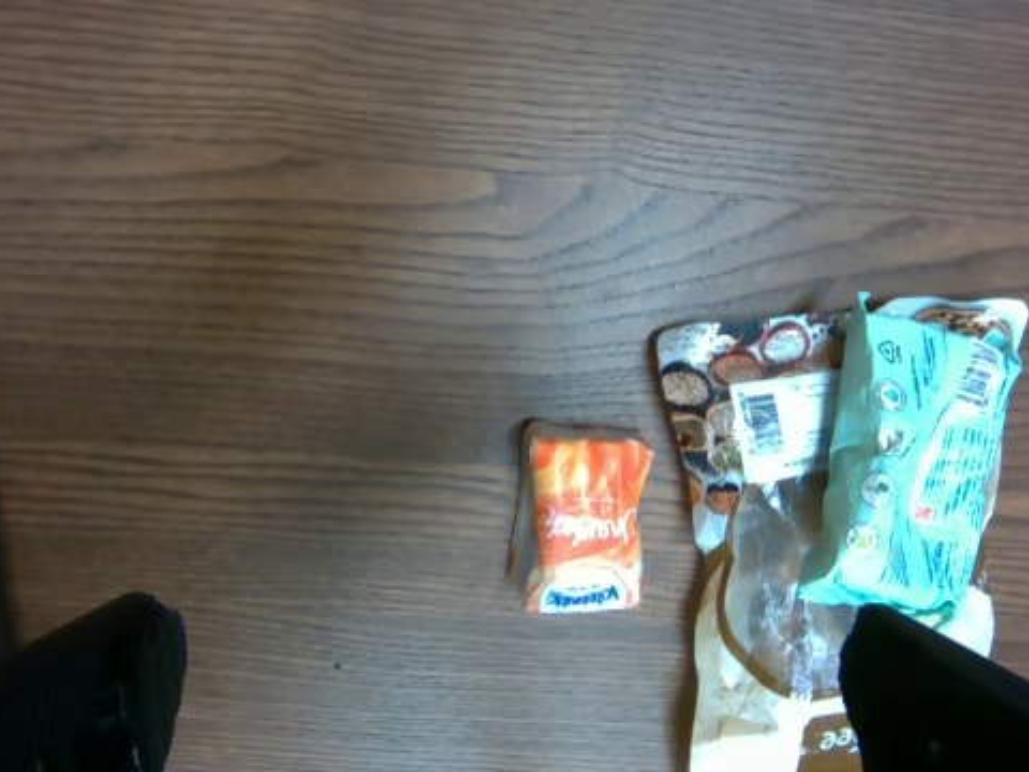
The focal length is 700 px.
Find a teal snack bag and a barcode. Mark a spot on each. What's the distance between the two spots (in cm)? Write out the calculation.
Teal snack bag: pixel (929, 363), depth ≈ 26.2 cm
Barcode: pixel (982, 367), depth ≈ 27.0 cm
Offset across the image ≈ 2.6 cm
Depth offset = 27.0 - 26.2 = 0.8 cm
Distance = √(offset across the image² + depth offset²) = √(2.6² + 0.8²) = 2.7 cm
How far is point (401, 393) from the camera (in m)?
0.295
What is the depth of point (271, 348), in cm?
28.9
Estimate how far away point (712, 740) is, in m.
0.300
